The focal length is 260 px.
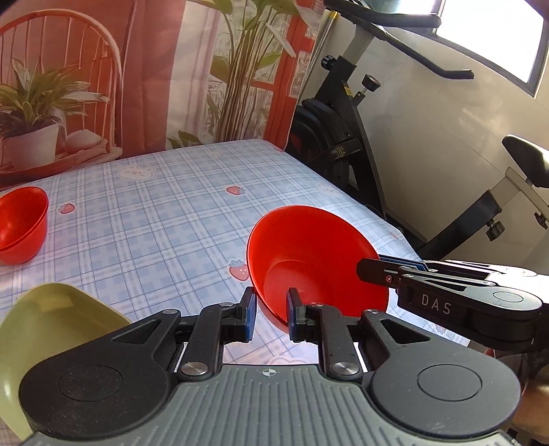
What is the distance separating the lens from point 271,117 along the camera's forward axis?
697mm

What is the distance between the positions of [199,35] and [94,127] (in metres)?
0.307

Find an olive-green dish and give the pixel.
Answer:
(51, 319)

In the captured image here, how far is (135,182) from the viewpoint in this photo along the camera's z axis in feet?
1.218

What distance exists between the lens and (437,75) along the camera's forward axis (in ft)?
2.147

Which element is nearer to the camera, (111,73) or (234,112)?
(111,73)

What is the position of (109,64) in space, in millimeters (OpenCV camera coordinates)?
(-319, -335, 356)

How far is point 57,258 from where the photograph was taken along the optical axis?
0.763 feet

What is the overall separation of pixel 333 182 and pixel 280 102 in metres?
0.307

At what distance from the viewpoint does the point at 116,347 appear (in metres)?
0.062

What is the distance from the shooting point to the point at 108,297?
0.735ft

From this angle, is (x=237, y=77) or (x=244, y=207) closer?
(x=244, y=207)

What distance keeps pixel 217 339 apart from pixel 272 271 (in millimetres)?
127

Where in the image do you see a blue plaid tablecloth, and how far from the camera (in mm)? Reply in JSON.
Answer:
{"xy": [164, 220], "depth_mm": 326}

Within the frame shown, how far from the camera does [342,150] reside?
0.742 m

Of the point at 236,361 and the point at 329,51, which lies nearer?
the point at 236,361

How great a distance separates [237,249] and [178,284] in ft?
0.288

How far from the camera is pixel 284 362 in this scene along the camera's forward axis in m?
0.223

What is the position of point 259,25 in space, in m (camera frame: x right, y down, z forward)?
(-0.023, -0.499, 0.471)
